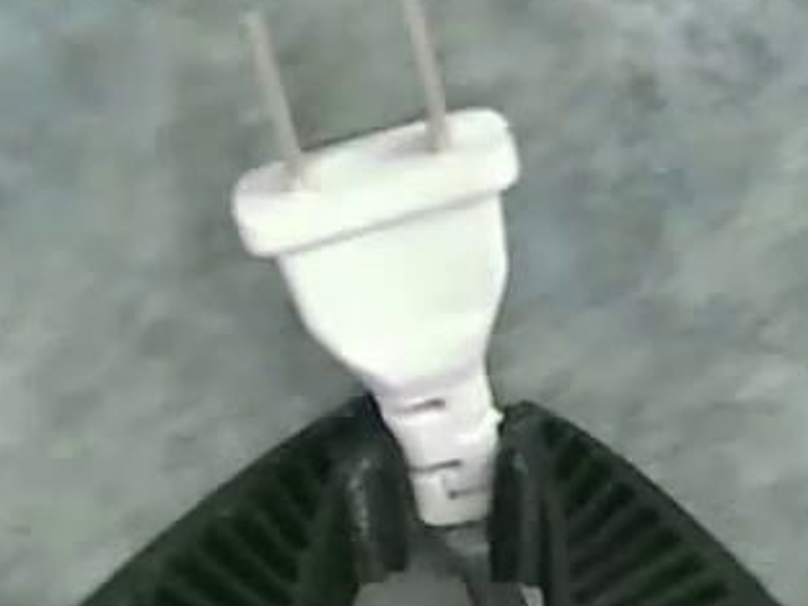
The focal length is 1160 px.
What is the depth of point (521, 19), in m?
0.11
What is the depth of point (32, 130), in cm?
9.9
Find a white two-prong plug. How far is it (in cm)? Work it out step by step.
Position in the image: (384, 239)
Edge pixels: (241, 239), (507, 260)
Apparent size = sqrt((507 - 241)^2 + (260 - 239)^2) = 267 px
Actual size: about 2.2 cm
Distance = focal length * actual size / apparent size = 1160 * 2.2 / 267 = 9.6 cm
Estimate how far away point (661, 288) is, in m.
0.12
